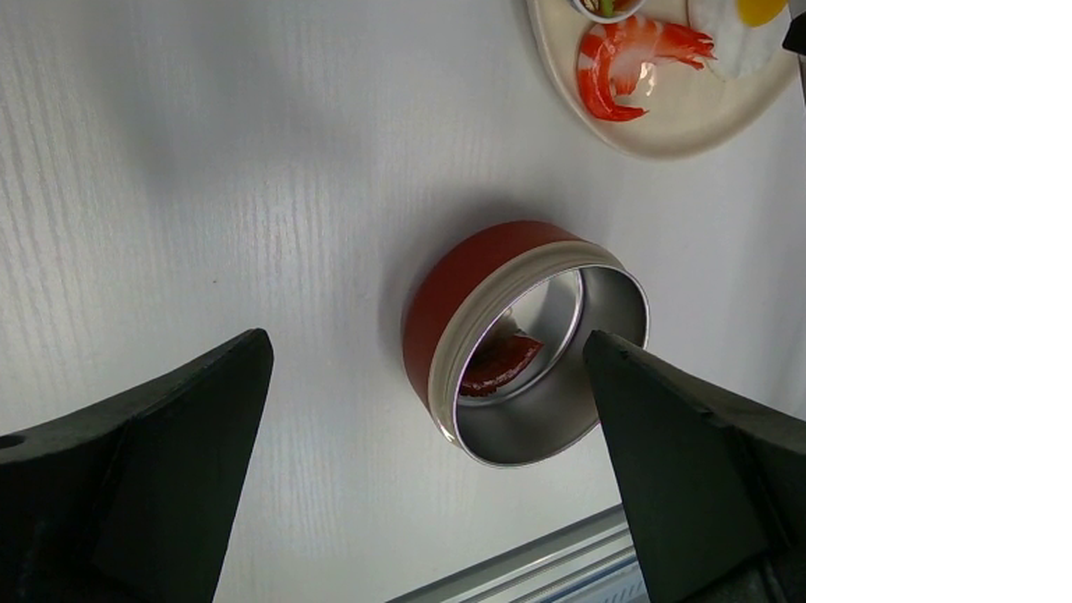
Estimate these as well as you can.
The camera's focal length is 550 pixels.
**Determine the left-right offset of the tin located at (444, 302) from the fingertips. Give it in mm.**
4 to the right

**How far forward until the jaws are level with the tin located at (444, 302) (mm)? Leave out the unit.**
61

